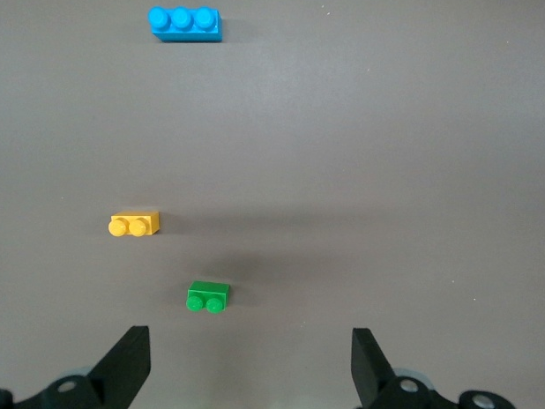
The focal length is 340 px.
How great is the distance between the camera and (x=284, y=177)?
1.823 feet

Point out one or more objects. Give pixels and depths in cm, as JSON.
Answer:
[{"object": "yellow block", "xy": [134, 224], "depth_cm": 52.1}, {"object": "green two-stud brick", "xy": [207, 295], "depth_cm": 55.4}]

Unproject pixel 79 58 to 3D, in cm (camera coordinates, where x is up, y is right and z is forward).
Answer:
(22.3, -29.4, 51.9)

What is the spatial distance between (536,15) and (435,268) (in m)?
0.417

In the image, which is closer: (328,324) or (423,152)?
(423,152)

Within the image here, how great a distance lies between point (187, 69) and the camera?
523 mm

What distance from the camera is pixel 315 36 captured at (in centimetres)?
51.4

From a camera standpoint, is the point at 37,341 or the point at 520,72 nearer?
the point at 520,72

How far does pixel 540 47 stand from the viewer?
20.36 inches

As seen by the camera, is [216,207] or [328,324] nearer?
[216,207]

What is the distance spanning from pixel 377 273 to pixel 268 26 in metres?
0.435

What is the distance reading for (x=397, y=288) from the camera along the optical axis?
0.592 metres

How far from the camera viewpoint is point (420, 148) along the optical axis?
54.6cm

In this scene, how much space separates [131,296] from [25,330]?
8.12 inches

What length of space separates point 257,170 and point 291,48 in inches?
7.63

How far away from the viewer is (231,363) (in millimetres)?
621

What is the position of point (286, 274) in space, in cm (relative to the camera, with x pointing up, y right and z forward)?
(-12.1, 2.4, 58.8)

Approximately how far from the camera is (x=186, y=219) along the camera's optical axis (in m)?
0.569
